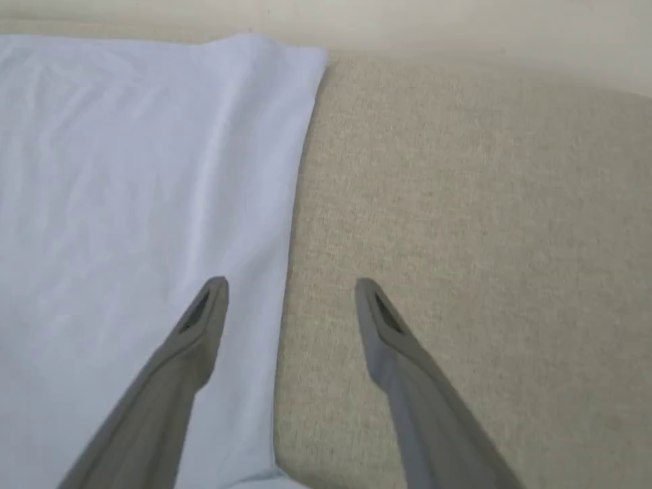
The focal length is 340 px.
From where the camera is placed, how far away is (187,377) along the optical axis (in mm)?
75

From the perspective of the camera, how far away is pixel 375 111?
270 mm

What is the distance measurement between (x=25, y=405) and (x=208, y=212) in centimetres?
16.1

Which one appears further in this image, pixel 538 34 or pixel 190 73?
pixel 538 34

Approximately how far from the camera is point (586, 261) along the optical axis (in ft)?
0.78

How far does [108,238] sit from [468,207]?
0.25m

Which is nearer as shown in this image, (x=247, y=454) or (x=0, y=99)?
(x=247, y=454)

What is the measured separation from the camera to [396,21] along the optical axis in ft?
1.26

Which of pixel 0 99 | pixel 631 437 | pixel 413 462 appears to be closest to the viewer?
pixel 413 462

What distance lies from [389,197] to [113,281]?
193 millimetres

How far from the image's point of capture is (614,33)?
14.01 inches

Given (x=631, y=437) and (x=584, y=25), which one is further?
(x=584, y=25)

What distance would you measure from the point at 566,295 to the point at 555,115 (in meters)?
0.15

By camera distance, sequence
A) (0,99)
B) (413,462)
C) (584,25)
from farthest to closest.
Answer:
1. (584,25)
2. (0,99)
3. (413,462)

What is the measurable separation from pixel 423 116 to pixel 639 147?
176 millimetres

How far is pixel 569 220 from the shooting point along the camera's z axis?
24.8cm

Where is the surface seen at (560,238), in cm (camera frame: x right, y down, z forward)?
(15.9, -0.4, 24.2)

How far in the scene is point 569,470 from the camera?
0.20 meters

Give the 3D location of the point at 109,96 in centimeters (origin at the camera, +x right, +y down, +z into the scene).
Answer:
(-18.0, -12.5, 25.9)

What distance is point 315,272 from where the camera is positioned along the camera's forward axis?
217 mm

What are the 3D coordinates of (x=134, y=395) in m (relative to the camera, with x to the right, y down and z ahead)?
(-0.039, 0.031, 0.064)

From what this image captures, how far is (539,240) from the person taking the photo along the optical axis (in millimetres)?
240

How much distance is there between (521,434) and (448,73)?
27.3 centimetres
